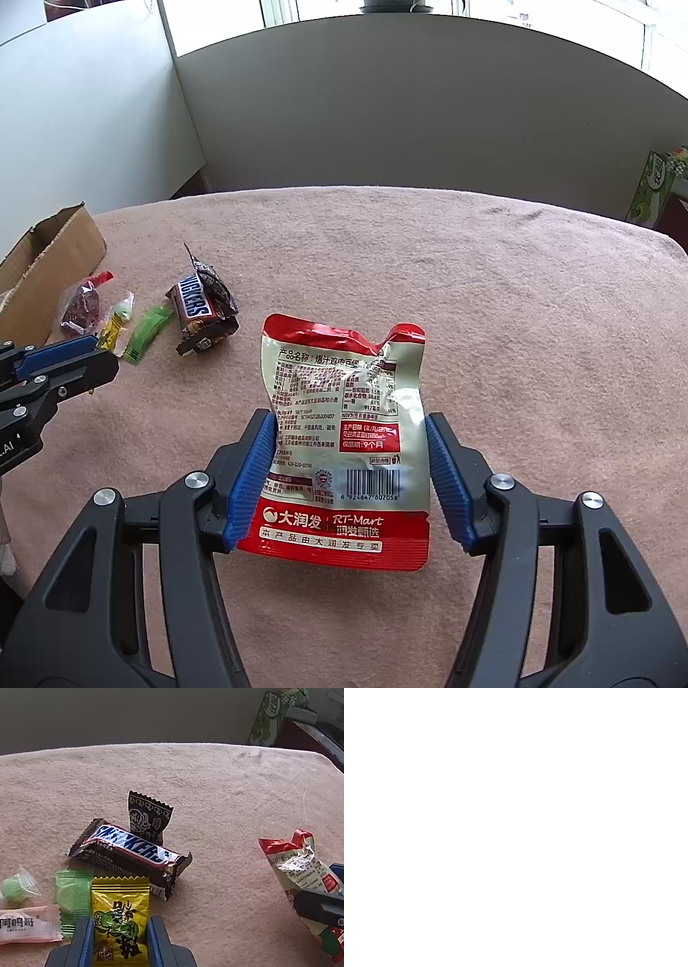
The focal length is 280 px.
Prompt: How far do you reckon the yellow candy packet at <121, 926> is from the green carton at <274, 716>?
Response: ~0.938 metres

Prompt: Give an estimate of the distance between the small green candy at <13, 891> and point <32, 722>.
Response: ~0.622 metres

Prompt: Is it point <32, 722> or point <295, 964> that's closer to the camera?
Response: Point <295, 964>

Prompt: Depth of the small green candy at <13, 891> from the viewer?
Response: ~0.135 metres

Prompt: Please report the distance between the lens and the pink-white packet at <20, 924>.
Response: ~0.128 metres

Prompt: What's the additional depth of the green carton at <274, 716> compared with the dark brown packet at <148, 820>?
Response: ~0.685 metres

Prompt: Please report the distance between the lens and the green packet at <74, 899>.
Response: ~0.151 metres

